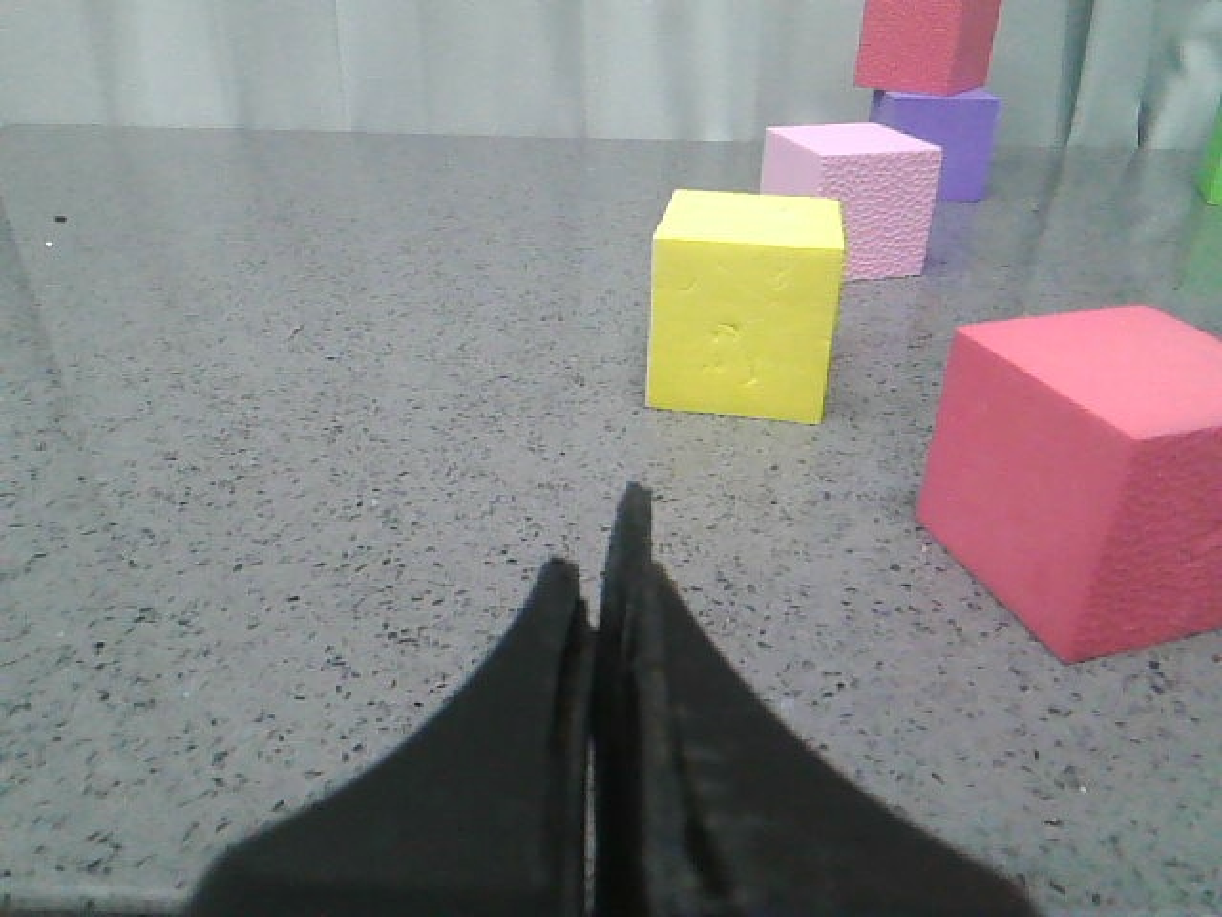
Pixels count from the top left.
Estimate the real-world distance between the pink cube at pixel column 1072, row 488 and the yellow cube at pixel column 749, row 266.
123 millimeters or so.
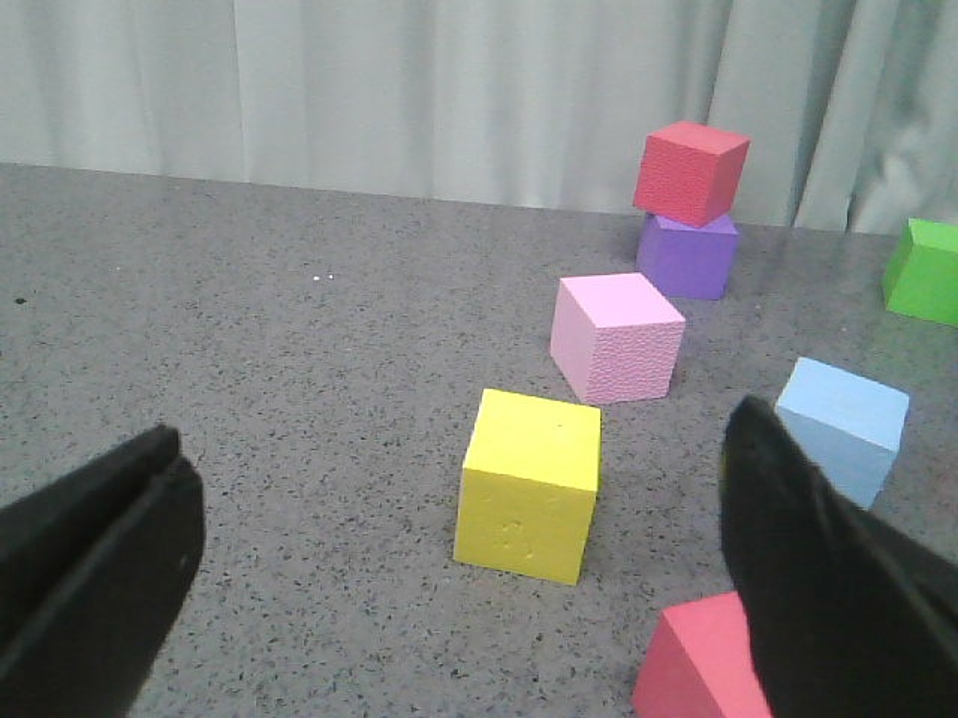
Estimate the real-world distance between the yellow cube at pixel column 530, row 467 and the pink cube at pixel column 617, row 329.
143 millimeters or so.
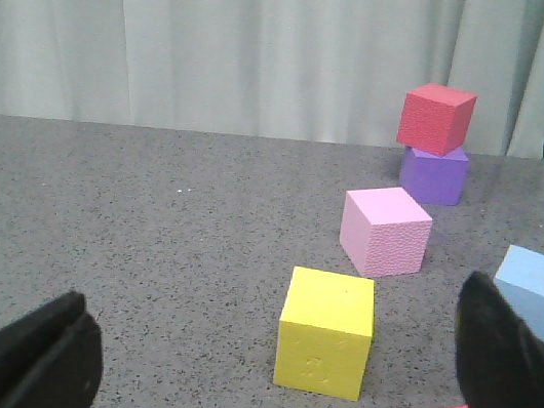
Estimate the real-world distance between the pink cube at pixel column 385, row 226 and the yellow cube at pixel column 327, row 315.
138 millimeters or so.
